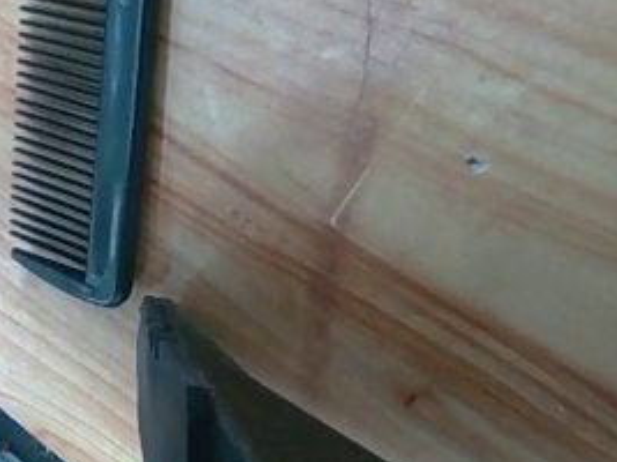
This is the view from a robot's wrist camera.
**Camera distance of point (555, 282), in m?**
0.123

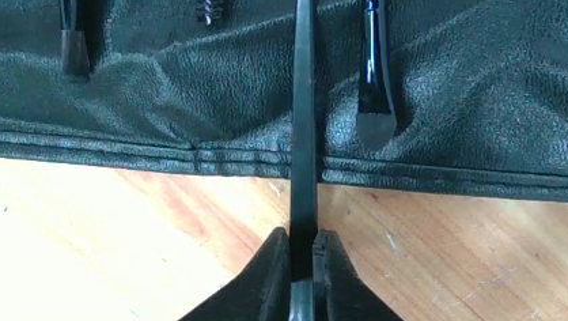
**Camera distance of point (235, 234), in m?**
0.155

